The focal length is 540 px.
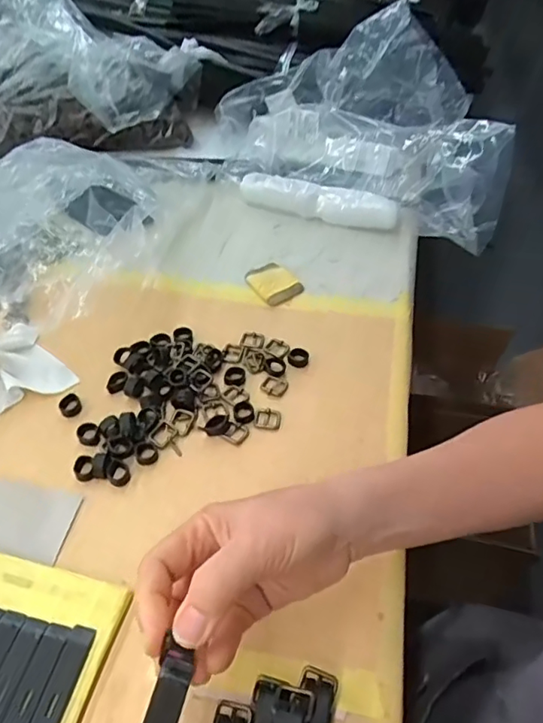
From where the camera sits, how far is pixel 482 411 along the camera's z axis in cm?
105.3

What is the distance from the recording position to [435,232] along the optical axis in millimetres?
641

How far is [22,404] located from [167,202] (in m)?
0.320

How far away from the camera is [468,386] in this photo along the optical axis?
1306 mm

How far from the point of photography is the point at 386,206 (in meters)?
0.641

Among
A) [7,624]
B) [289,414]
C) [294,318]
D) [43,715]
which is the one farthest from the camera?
[294,318]

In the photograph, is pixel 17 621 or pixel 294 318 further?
pixel 294 318

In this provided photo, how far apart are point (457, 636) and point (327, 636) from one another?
18.9 centimetres

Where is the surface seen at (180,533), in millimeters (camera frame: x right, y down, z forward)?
(-52, 97, 305)

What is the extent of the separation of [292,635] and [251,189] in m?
0.517

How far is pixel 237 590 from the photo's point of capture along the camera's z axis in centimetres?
26.5

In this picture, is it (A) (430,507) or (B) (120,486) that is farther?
(B) (120,486)

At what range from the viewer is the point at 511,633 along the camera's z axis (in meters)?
0.448

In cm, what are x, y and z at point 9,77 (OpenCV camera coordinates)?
(-35.5, -38.6, 73.3)

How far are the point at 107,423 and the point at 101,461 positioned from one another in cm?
3.7

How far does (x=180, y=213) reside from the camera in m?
0.685

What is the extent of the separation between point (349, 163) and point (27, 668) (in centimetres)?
64.5

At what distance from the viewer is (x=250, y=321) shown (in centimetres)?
54.4

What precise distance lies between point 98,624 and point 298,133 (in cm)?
58.5

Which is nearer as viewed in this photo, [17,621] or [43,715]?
[43,715]

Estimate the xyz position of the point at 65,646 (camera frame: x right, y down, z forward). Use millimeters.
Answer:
(-128, 177, 336)

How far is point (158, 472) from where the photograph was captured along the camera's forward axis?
43.2cm

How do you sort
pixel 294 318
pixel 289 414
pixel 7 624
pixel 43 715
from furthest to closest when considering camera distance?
pixel 294 318, pixel 289 414, pixel 7 624, pixel 43 715
